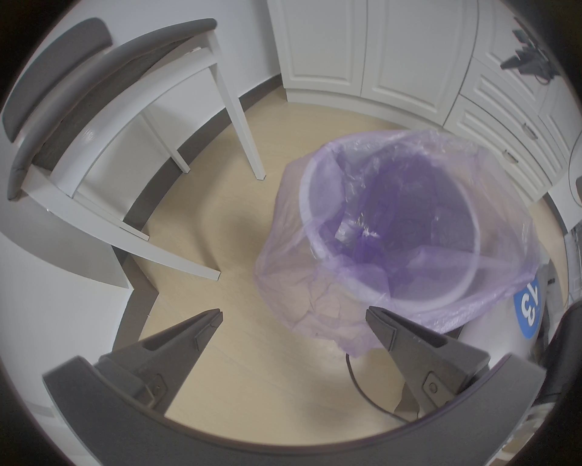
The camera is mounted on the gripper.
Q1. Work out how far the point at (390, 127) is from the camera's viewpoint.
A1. 56.0 centimetres

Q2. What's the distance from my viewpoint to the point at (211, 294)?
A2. 36.6 centimetres

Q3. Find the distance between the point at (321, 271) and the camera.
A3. 11.9 centimetres

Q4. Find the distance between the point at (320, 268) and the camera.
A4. 12.1 centimetres

